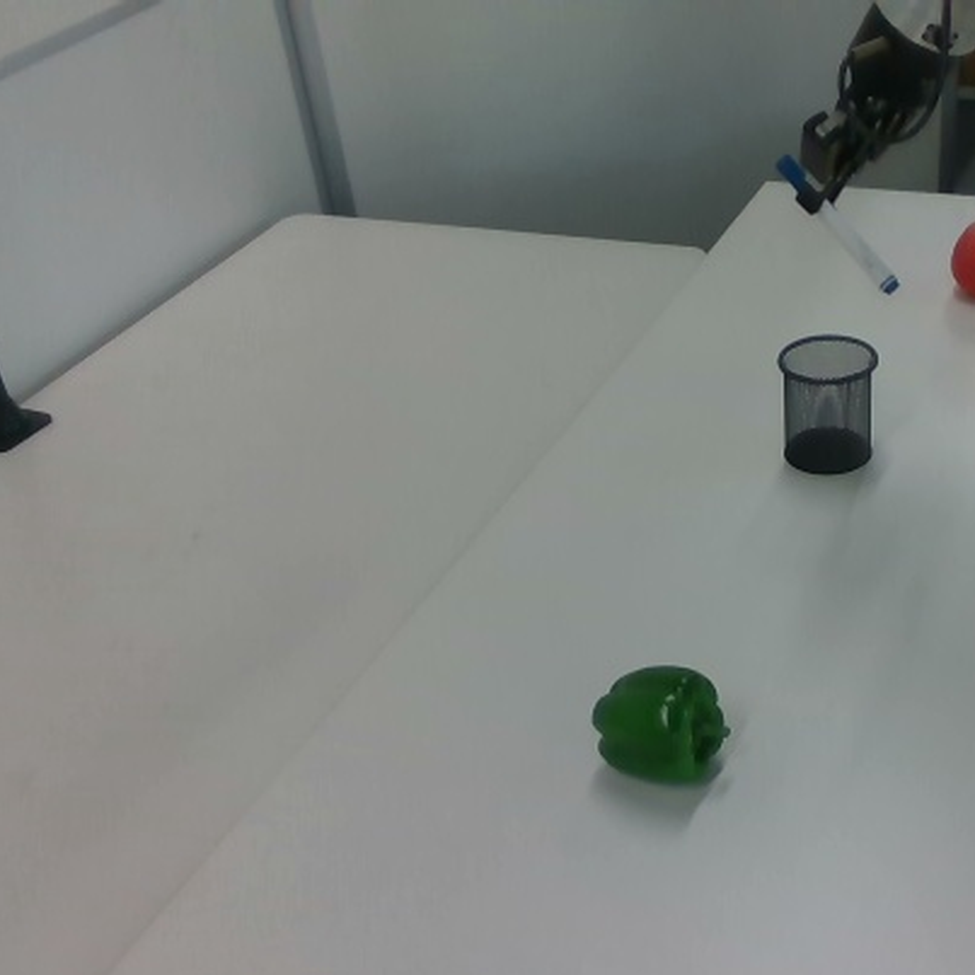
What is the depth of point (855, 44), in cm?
108.6
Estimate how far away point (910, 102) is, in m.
1.086
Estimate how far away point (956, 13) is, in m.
1.017
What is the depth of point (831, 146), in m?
1.099
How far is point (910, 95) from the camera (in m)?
1.080
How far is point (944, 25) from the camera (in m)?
1.025
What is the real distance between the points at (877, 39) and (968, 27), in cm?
6.8
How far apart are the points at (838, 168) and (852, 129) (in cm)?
4.3
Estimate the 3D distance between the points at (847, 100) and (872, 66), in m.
0.035
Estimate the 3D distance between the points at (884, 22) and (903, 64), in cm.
3.3
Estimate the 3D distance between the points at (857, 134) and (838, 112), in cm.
3.0
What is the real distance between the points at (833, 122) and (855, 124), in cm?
1.8
